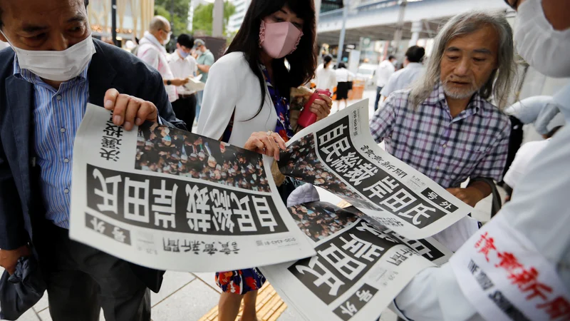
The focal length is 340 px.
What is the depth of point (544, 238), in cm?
54.3
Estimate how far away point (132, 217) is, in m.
0.652
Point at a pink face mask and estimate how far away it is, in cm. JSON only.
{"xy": [278, 38], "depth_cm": 118.8}
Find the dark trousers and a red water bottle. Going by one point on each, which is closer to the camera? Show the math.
Dark trousers: pixel (185, 109), depth ≈ 344.1 cm
Red water bottle: pixel (306, 110), depth ≈ 123.5 cm
Compare the depths: 123.5 < 344.1
Closer: red water bottle
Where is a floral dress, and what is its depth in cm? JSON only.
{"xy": [286, 133], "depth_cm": 124.9}
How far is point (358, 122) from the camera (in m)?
1.046
